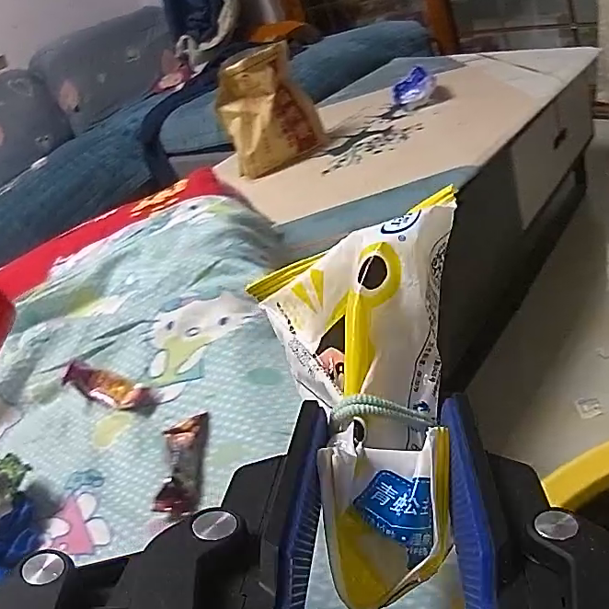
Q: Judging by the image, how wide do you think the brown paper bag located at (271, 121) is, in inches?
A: 7.1 in.
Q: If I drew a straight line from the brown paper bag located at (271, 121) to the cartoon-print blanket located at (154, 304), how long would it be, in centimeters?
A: 73.0 cm.
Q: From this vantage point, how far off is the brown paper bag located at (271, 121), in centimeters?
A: 108.2 cm.
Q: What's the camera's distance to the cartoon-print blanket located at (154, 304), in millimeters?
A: 438 mm.
